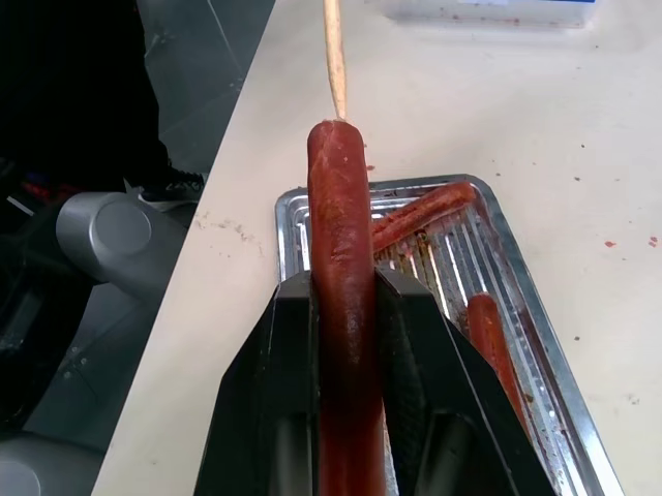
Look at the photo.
**Question:** Find any tray and give the pixel.
**Answer:** column 559, row 383

**Question:** How far apart are the surface at column 236, row 240 and the surface at column 341, row 461 in real space, point to point? Report lengths in millimeters. Digits only.
**Answer:** 175

**Question:** Locate a sausage and estimate the distance from the camera (millimeters).
**Answer:** column 341, row 259, 88 millimeters

**Question:** Do you think the surface at column 395, row 326 or the surface at column 219, row 220 is closer to the camera?
**Answer:** surface at column 395, row 326

